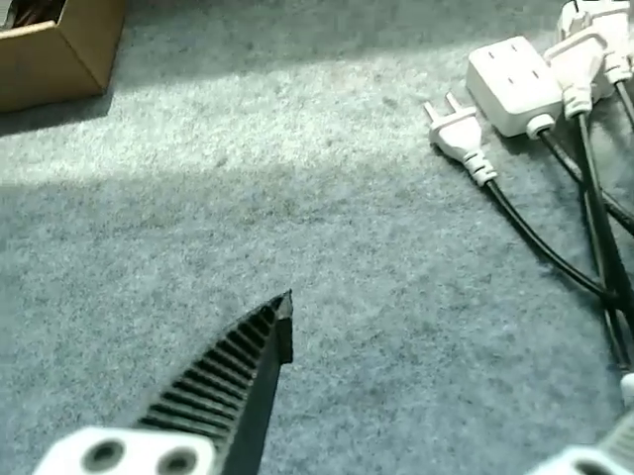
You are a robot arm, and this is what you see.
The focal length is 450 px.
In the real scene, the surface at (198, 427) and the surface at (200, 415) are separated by 0.3 centimeters, point to point.
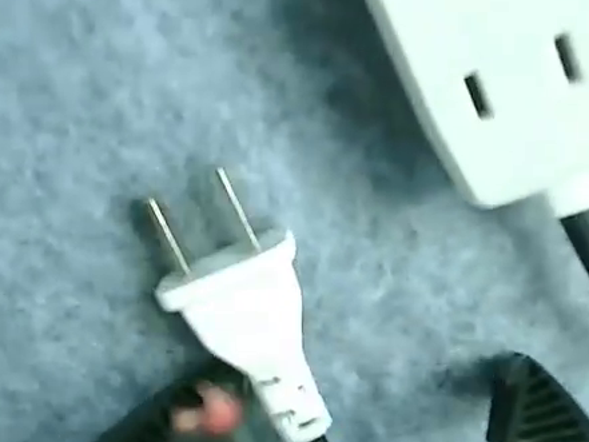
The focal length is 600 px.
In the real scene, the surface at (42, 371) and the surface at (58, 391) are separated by 0.5 centimeters, point to point.
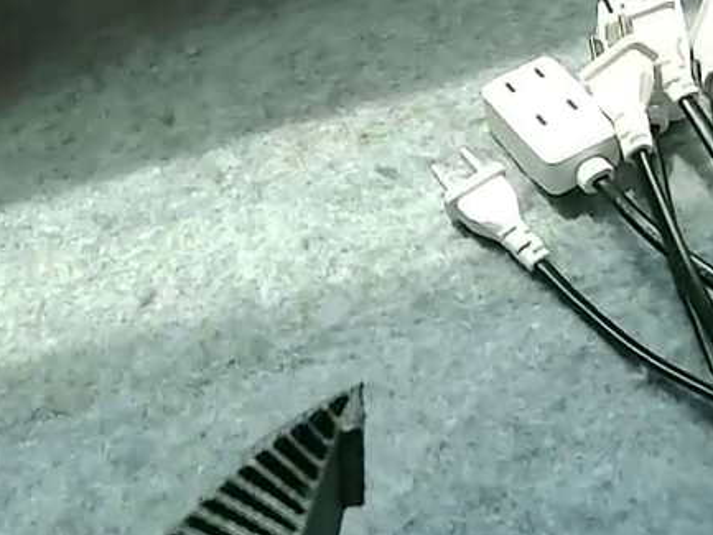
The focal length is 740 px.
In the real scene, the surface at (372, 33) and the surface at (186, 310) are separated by 14.4 centimeters, point to point.
